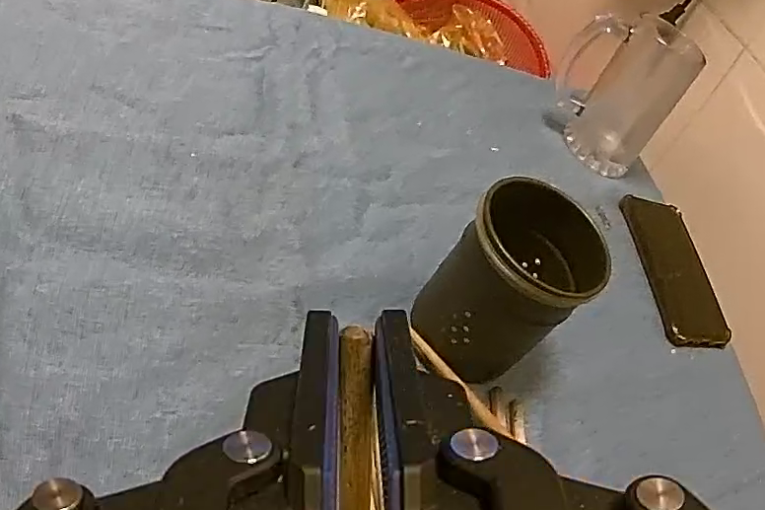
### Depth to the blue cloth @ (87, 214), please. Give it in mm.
It's 332 mm away.

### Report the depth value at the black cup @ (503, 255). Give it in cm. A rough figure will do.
The camera is 29 cm from the black cup @ (503, 255).

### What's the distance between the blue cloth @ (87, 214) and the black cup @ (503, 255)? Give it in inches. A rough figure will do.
9 in

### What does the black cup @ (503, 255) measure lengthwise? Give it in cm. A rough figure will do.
close to 12 cm

